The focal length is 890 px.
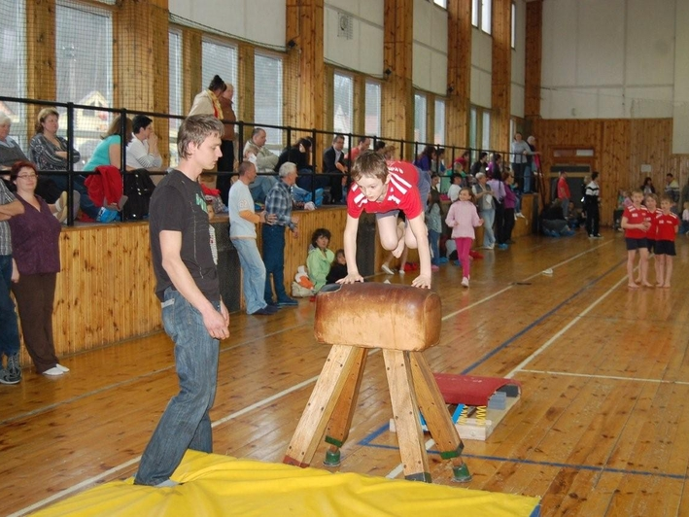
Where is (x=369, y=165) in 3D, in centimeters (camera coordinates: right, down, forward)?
(15, -54, 516)

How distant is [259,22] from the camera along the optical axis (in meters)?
14.8

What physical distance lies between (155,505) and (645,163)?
94.6ft

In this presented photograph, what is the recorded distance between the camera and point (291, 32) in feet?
51.5

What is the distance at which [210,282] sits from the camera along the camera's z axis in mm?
4339

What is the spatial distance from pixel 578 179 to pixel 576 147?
1161 mm

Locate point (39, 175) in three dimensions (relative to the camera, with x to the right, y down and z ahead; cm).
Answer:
(-291, -79, 849)

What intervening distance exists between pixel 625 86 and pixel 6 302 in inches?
1067

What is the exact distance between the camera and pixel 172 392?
23.9ft

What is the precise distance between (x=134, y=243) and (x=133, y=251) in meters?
0.08

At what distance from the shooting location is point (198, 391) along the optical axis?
4261 mm

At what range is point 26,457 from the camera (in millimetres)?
5559

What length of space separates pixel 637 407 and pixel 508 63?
23325 millimetres

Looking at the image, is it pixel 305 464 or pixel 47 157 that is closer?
pixel 305 464

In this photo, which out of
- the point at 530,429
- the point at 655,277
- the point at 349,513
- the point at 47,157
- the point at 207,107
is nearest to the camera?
the point at 349,513

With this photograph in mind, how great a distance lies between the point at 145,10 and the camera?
1132 centimetres

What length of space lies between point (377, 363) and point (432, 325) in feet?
11.8

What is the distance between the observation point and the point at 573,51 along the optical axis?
103ft

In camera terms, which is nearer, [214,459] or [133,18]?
[214,459]

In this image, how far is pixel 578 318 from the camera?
11.4 metres

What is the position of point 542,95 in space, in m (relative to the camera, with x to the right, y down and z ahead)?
(7.10, -5.83, 31.89)

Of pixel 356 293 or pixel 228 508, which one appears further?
pixel 356 293

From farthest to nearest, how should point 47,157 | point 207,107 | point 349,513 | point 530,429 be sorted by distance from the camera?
point 207,107 > point 47,157 > point 530,429 > point 349,513
